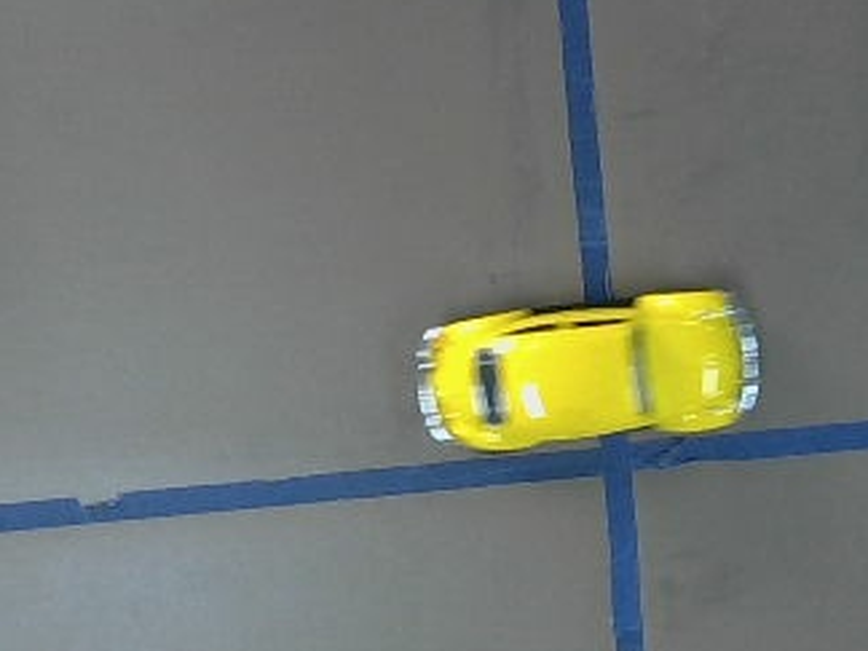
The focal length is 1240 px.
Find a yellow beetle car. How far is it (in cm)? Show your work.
Location: (523, 379)
Edge pixels: (582, 308), (593, 434)
Span in pixels = √((593 - 582)² + (434 - 308)²) = 126 px
True span ≈ 4.2 cm
Distance from the camera = focal length × true span / span in pixels = 1240 × 4.2 / 126 = 41.3 cm
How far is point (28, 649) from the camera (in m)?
0.442
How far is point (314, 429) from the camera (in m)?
0.437
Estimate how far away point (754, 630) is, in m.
0.444
